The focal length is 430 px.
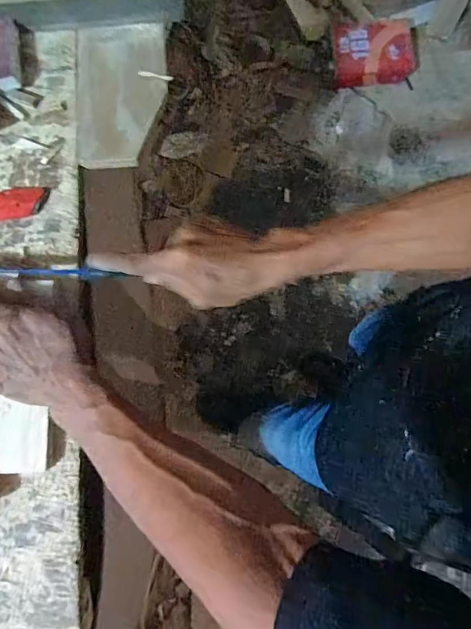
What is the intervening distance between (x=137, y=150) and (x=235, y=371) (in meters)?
0.897

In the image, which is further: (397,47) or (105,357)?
(397,47)

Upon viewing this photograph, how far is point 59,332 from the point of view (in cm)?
35.1

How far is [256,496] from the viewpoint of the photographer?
28.2cm

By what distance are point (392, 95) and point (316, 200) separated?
0.466m

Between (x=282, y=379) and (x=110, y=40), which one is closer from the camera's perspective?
(x=110, y=40)

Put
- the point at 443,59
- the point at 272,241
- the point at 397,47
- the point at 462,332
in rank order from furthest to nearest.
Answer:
the point at 443,59 → the point at 397,47 → the point at 462,332 → the point at 272,241

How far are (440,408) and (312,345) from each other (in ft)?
2.793

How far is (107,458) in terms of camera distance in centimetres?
30.8

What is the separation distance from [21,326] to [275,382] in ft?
3.251

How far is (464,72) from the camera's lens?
4.949 feet

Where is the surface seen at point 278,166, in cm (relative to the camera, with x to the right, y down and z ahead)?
(13.7, -48.2, 137.8)

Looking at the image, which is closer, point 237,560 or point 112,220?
point 237,560

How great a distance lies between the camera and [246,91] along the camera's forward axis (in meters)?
1.390

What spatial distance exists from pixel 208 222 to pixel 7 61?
3.057 feet

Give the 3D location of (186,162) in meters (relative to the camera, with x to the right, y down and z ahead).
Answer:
(-0.158, -0.487, 1.324)

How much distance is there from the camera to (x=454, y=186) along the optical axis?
346 millimetres

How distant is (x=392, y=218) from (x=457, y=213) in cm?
4.4

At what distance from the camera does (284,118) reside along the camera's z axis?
1.400 metres

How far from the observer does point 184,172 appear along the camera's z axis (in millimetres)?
1311

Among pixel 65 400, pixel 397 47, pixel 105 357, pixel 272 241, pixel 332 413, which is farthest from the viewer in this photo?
pixel 397 47

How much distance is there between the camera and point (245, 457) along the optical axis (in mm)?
1187

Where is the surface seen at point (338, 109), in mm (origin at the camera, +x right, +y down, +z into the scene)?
(338, -683, 1411)
